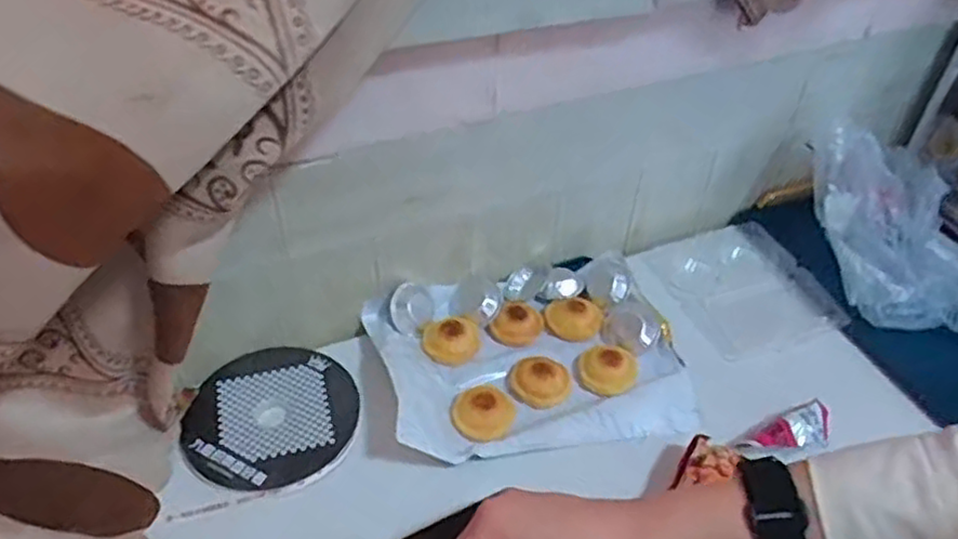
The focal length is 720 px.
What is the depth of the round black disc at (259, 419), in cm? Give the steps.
Endpoints: (180, 420), (359, 419)
Physical span: about 19.0 cm
Apparent span = sqrt((359 - 180)^2 + (420 - 419)^2) = 179 px
Distance from the camera = focal length * physical span / apparent span = 720 * 19.0 / 179 = 76.4 cm
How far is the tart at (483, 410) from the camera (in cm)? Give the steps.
Endpoints: (450, 413), (516, 413)
Physical span: about 7.0 cm
Apparent span = 516 - 450 = 66 px
Distance from the camera = focal length * physical span / apparent span = 720 * 7.0 / 66 = 76.4 cm
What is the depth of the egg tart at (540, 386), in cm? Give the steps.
Endpoints: (507, 382), (572, 382)
Physical span: about 7.1 cm
Apparent span = 572 - 507 = 65 px
Distance from the camera = focal length * physical span / apparent span = 720 * 7.1 / 65 = 78.6 cm
